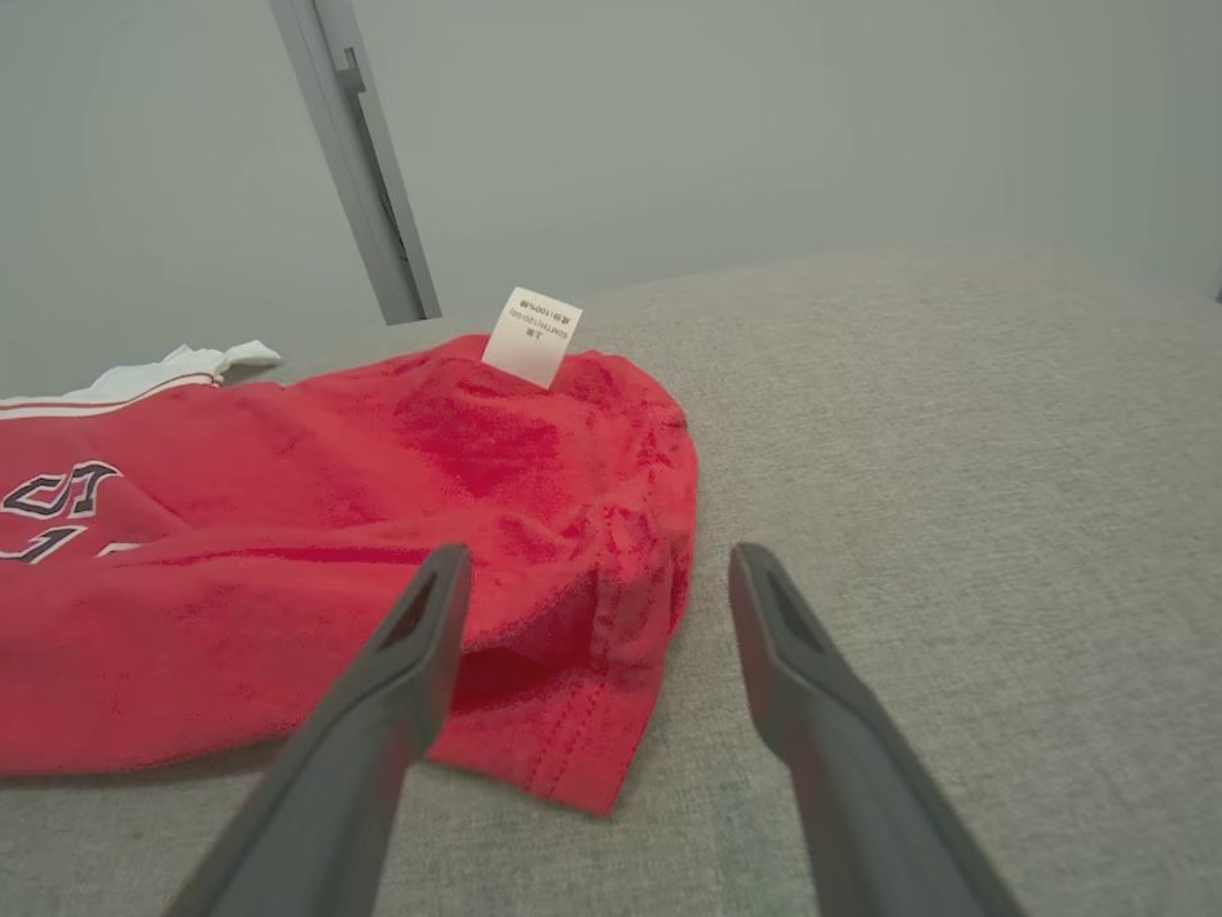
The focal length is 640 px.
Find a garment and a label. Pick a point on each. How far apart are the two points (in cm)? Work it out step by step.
Garment: at (88, 578), depth ~ 14.9 cm
Label: at (537, 323), depth ~ 21.8 cm
Difference across the image ~ 12.9 cm
Depth difference = 21.8 - 14.9 = 6.9 cm
Distance = sqrt(difference across the image**2 + depth difference**2) = sqrt(12.9**2 + 6.9**2) = 14.6 cm
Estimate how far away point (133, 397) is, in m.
0.328
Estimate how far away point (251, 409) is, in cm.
25.9
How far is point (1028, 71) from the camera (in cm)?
59.9
